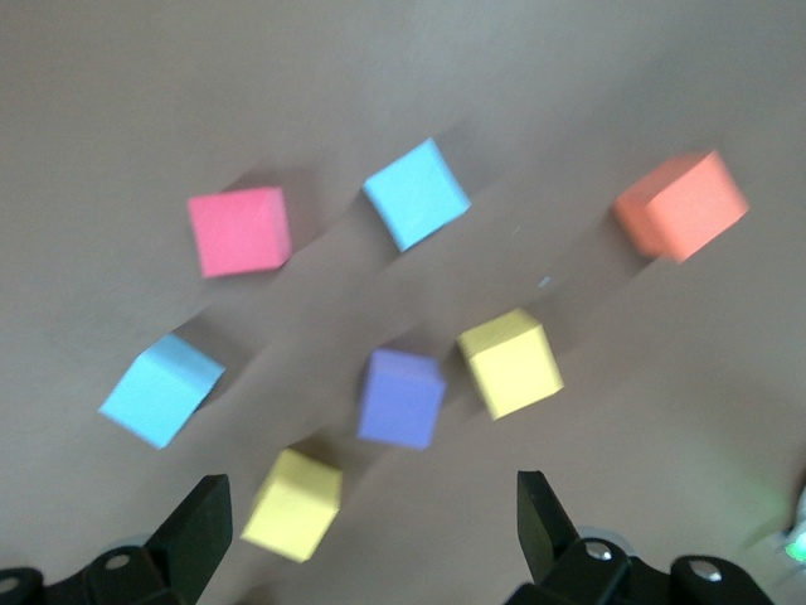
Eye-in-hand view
Always grabbing the rightmost remaining item in view, which of the pink block near (239,226) or the yellow cube near (508,352) gets picked second?
the pink block
From the camera's view, which side of the yellow block near (297,501) faces away from the yellow cube near (508,352), right or left, so a sideways reach there won't hit the yellow cube near (508,352)?
left
To give the light blue cube near (416,194) more sideways clearance from the pink block near (239,226), which way should the light blue cube near (416,194) be slid in the image, right or left?
right
